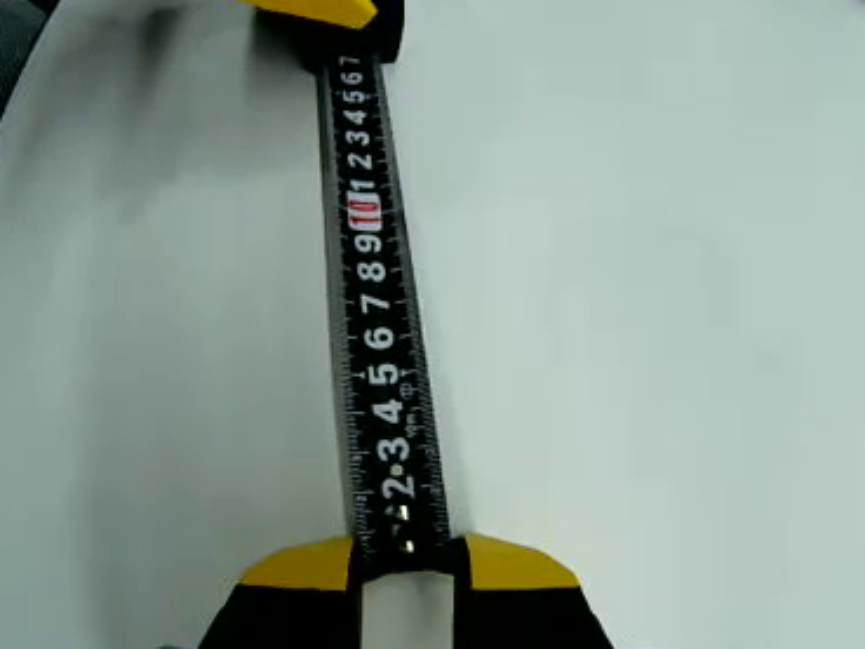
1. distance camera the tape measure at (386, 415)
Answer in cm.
About 11.6 cm
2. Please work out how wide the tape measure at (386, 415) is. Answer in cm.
About 2.2 cm
